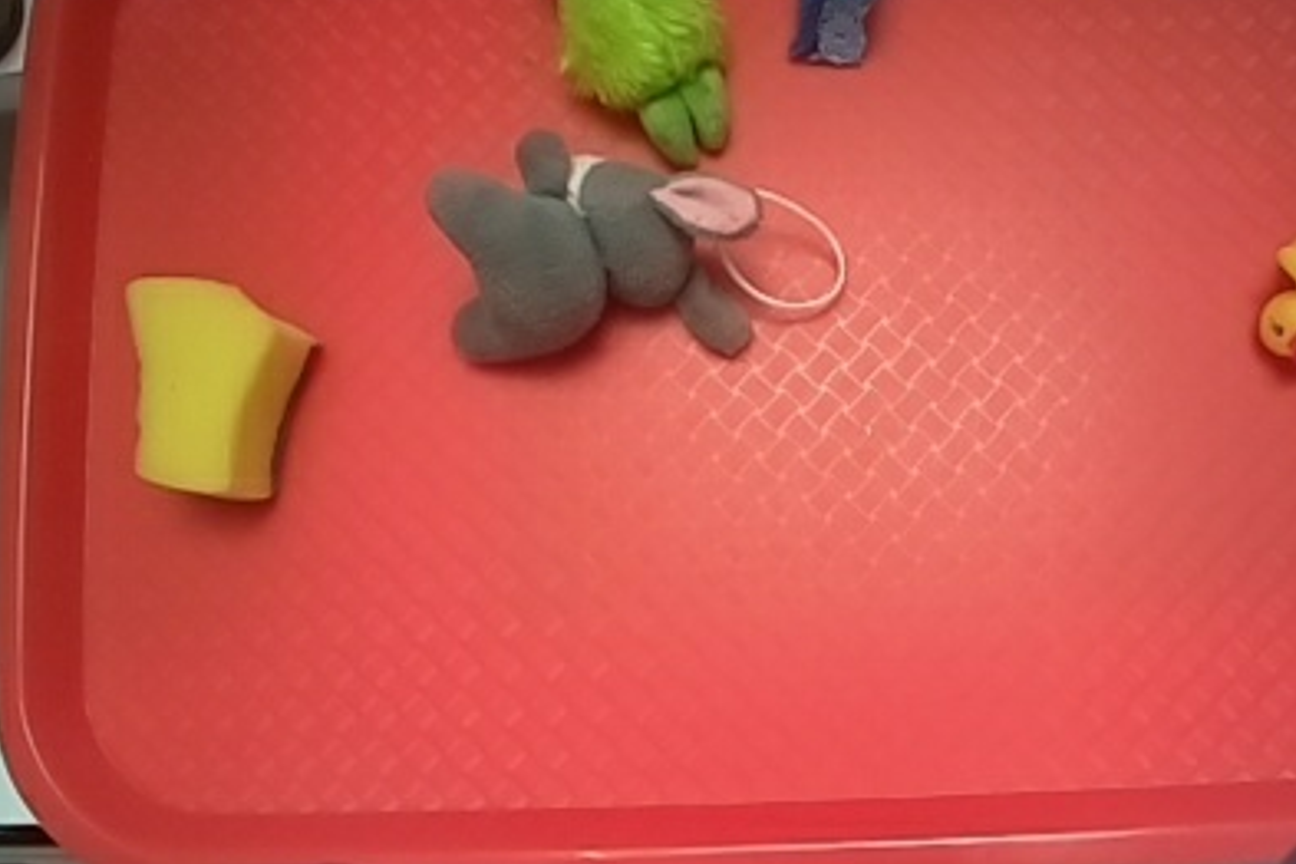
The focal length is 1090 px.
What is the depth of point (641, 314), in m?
0.312
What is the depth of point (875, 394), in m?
0.310
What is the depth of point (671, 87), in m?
0.302
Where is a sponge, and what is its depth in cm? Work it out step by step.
Location: (216, 384)
Endpoints: (192, 491), (226, 286)
Apparent size = sqrt((226 - 192)**2 + (491 - 286)**2) = 208 px
Actual size ~ 5.6 cm
Depth = focal length * actual size / apparent size = 1090 * 5.6 / 208 = 29.3 cm
